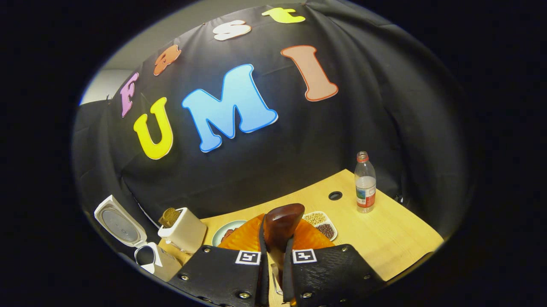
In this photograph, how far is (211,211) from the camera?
0.589 metres

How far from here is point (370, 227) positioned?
0.256m

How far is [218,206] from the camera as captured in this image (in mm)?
578

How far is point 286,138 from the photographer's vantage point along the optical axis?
0.483 metres

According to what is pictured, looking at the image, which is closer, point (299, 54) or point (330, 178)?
point (299, 54)

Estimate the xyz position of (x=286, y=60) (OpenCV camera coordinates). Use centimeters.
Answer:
(4.3, -40.5, 39.3)

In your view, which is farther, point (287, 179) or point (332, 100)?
point (287, 179)

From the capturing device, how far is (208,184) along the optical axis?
53.9cm

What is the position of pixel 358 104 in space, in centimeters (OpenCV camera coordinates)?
(33.5, -23.4, 43.8)

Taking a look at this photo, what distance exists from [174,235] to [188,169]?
331 millimetres

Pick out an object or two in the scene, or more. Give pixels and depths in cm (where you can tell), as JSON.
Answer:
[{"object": "white rice cooker", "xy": [128, 238]}, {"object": "cream chopstick holder", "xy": [183, 232], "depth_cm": 35.0}, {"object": "clear plastic bottle", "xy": [365, 182]}, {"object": "pale wooden table", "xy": [397, 238]}]

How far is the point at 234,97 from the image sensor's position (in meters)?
0.433

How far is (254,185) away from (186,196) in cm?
36.7

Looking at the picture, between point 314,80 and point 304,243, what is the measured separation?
1.714 feet

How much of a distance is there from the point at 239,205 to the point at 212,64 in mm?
723

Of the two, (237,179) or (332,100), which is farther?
(237,179)

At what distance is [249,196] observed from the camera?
563mm

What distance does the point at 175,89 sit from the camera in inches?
16.61
